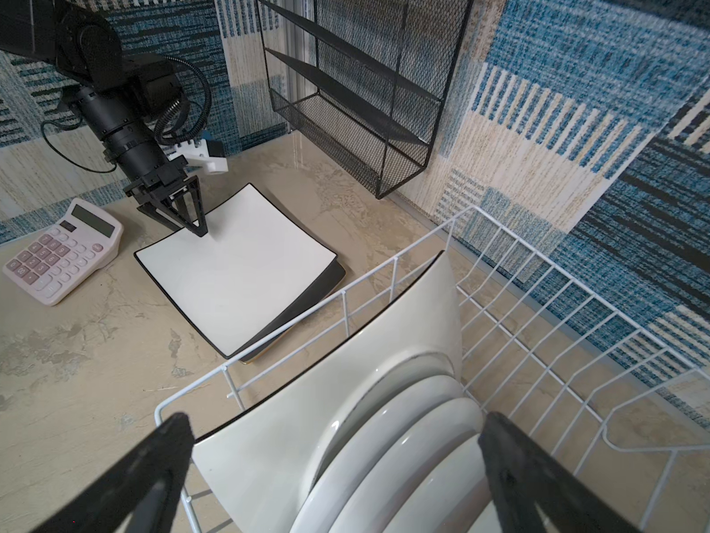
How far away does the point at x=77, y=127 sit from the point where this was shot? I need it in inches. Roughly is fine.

19 inches

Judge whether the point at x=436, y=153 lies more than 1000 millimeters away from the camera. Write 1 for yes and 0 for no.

0

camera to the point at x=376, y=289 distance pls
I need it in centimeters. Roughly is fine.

48 centimeters

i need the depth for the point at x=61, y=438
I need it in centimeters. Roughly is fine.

32 centimeters

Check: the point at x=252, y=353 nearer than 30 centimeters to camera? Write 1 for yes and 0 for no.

0

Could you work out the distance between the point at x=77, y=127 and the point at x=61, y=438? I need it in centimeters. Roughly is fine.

46 centimeters

